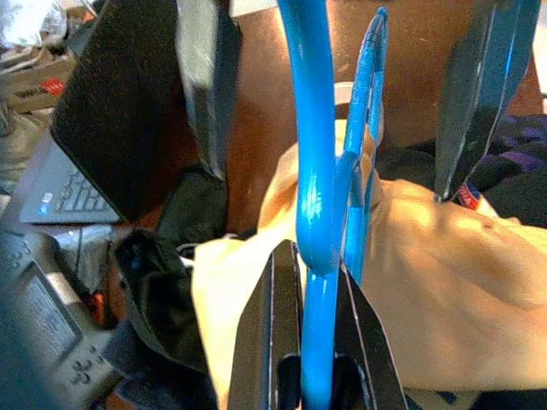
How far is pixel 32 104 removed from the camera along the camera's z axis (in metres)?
1.05

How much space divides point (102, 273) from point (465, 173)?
372 millimetres

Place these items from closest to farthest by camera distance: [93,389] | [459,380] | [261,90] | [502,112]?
1. [502,112]
2. [459,380]
3. [93,389]
4. [261,90]

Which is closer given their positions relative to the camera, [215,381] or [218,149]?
[218,149]

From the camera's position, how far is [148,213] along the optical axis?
40.1 centimetres

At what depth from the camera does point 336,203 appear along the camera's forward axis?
6.8 cm

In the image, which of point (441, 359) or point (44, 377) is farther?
point (44, 377)

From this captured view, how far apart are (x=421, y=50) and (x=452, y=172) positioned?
352mm

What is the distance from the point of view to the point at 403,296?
17.5 centimetres

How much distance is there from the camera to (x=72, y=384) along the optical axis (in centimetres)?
28.8

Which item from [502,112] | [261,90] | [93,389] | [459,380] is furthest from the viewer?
[261,90]

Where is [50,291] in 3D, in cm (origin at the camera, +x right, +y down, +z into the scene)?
(-22.1, 8.5, 33.5)

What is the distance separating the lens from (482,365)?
152mm

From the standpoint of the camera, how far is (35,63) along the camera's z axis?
977 millimetres

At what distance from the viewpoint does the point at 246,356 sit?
69 millimetres

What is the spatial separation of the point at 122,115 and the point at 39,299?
198mm

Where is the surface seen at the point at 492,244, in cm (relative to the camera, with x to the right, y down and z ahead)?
(10.2, 1.9, 16.4)

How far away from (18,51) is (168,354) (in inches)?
46.14

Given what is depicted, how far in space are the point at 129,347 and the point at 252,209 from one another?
0.601ft

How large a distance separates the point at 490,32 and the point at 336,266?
75mm

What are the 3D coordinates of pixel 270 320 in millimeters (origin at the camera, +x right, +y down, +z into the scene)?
(-2, 25, 74)

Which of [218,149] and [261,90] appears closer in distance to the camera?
[218,149]

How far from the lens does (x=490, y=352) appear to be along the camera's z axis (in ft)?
0.50
